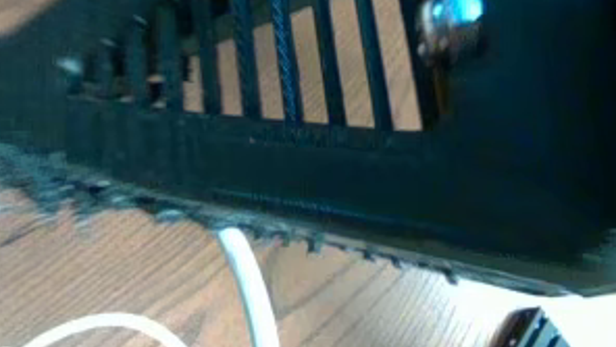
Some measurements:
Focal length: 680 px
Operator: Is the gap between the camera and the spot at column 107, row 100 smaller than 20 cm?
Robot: Yep.
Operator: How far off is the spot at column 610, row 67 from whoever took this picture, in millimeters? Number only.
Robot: 58
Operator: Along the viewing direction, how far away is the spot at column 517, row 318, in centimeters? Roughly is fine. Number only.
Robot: 64
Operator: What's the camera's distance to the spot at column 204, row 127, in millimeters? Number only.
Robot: 71
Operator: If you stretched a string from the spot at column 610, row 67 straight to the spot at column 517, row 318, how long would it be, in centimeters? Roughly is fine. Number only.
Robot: 62
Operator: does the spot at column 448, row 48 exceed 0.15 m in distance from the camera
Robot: Nope.
